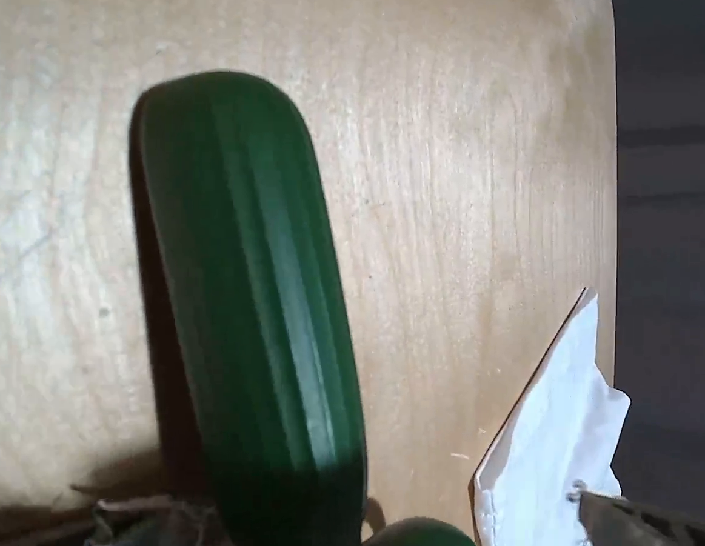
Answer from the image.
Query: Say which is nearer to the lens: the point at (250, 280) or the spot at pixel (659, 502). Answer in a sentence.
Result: Between the spot at pixel (659, 502) and the point at (250, 280), the nearer to the camera turns out to be the point at (250, 280).
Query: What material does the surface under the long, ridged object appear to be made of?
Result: Wood
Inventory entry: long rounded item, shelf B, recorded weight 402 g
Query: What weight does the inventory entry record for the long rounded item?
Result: 402 g
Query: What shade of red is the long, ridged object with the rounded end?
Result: It's green, not red.
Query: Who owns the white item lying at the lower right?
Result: The photo can't show who owns it.
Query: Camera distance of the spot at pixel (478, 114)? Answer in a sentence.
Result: Along the camera's viewing axis, the spot at pixel (478, 114) is 21.9 centimeters out.
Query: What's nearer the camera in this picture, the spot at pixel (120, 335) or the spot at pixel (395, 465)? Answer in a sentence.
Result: Of the spot at pixel (120, 335) and the spot at pixel (395, 465), the lower depth value goes to the spot at pixel (120, 335).
